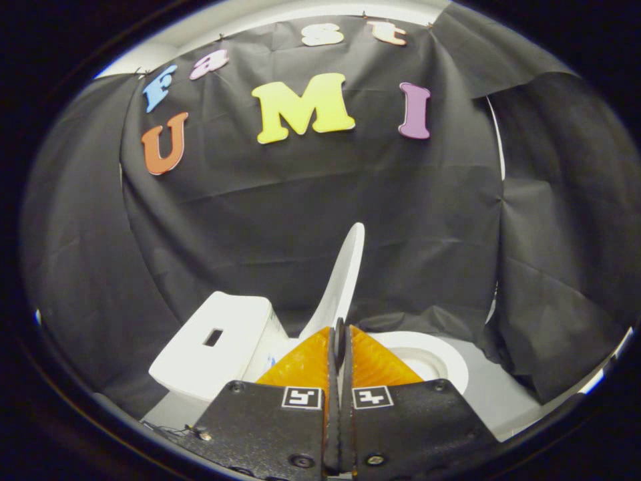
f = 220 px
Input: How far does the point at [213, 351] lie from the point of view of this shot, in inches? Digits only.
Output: 13.6
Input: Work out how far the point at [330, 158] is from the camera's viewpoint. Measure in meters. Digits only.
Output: 0.820
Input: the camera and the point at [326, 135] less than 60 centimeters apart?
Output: no
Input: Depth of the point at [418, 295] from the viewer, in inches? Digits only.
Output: 41.3
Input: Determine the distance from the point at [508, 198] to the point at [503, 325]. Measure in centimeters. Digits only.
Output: 75.0
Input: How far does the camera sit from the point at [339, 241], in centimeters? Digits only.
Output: 98.3
